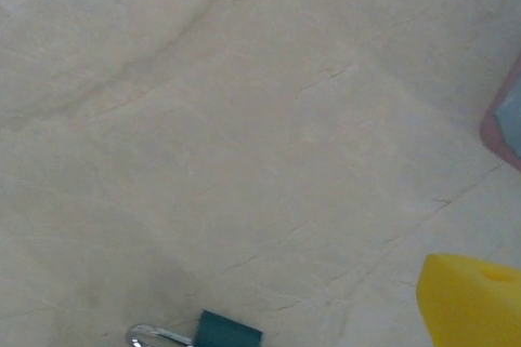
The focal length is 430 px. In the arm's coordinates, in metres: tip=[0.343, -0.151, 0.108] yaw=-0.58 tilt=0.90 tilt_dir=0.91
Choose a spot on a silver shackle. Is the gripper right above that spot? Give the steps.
Silver shackle: at (158, 342)
Going straight down, the gripper lands at: (181, 298)
Gap right in the image ≈ -0.010 m
Gap up in the image ≈ -0.016 m
Image right, in the arm's axes = (cos(yaw), sin(yaw)) = (cos(-0.58), sin(-0.58)) = (0.836, -0.548)
Image up, in the arm's axes = (-sin(yaw), cos(yaw)) = (0.548, 0.836)
Move = gap right · image right + gap up · image up = -0.010 · (0.836, -0.548) + (-0.016) · (0.548, 0.836) = (-0.017, -0.008) m
Target = tip + move = (0.343, -0.151) + (-0.017, -0.008) = (0.326, -0.159) m
Distance to move = √((-0.017)² + (-0.008)²) = 0.019 m
Lined up (within 0.02 m)? 0.019 < 0.02, so yes
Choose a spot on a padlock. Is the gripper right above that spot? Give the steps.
Padlock: at (225, 346)
Going straight down, the gripper lands at: (181, 298)
Gap right in the image ≈ 0.015 m
Gap up in the image ≈ -0.018 m
Image right, in the arm's axes = (cos(yaw), sin(yaw)) = (cos(-0.58), sin(-0.58)) = (0.836, -0.548)
Image up, in the arm's axes = (-sin(yaw), cos(yaw)) = (0.548, 0.836)
Move = gap right · image right + gap up · image up = 0.015 · (0.836, -0.548) + (-0.018) · (0.548, 0.836) = (0.003, -0.023) m
Target = tip + move = (0.343, -0.151) + (0.003, -0.023) = (0.346, -0.174) m
Distance to move = √(0.003² + (-0.023)²) = 0.023 m
Lined up (within 0.02 m)? 0.023 ≥ 0.02, so no
